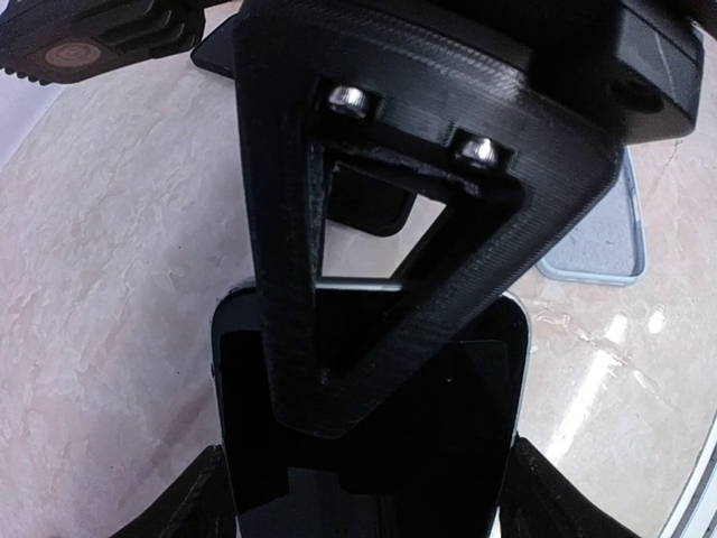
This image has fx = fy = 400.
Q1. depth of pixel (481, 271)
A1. approximately 6.5 cm

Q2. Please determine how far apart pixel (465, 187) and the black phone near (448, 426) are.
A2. approximately 5.5 cm

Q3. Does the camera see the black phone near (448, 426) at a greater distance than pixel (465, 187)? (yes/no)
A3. yes

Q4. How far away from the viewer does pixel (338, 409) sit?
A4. approximately 7.7 cm

